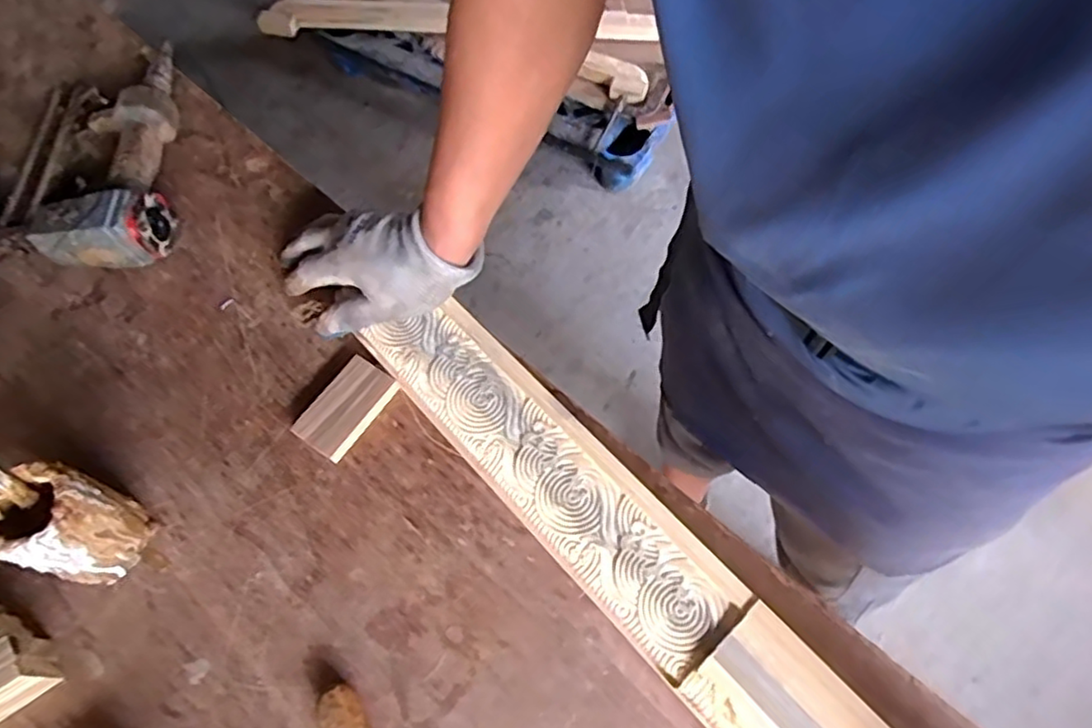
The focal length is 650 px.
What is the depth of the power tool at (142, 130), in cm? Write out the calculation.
Opposite edges: (170, 42), (48, 258)
Physical size parallel to the image plane ≈ 25.0 cm
Size in pixels = √((170 - 48)² + (258 - 42)²) = 248 px
Distance = focal length × physical size / size in pixels = 650 × 25.0 / 248 = 65.5 cm
